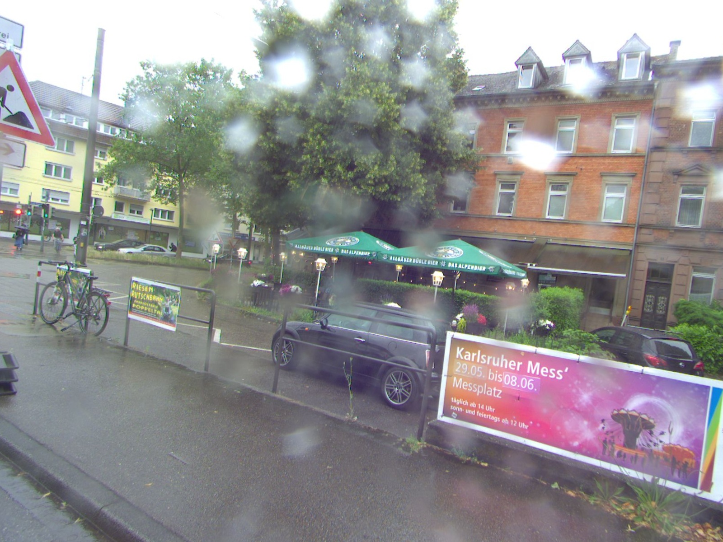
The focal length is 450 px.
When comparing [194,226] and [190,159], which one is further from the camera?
[194,226]

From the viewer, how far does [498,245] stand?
962 inches

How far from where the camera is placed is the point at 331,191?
18.2 m

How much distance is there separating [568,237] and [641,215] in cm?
352

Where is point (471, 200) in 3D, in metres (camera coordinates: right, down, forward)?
(6.57, -3.98, 26.11)

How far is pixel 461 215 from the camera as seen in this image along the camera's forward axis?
26296 mm

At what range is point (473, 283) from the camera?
84.6ft

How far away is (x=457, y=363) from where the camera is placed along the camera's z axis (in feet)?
23.0

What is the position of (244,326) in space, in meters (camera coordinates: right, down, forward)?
(-3.38, 1.56, 13.23)

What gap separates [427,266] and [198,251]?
52805mm

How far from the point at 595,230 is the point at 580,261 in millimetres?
2379

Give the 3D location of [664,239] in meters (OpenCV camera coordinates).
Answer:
(14.62, -1.47, 20.63)

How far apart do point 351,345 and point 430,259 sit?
7.17 metres

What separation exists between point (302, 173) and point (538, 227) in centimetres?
1313

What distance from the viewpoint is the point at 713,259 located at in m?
19.5

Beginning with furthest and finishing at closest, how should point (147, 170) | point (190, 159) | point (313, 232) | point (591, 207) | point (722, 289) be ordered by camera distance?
1. point (190, 159)
2. point (147, 170)
3. point (313, 232)
4. point (591, 207)
5. point (722, 289)

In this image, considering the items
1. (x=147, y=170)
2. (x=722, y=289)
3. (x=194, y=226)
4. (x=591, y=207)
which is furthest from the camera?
(x=194, y=226)

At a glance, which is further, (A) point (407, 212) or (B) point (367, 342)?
(A) point (407, 212)

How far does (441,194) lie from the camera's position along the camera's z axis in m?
23.6

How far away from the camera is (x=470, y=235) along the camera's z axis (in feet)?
85.2

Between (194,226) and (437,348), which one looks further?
(194,226)

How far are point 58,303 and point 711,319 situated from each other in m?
18.7

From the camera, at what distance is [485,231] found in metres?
25.6
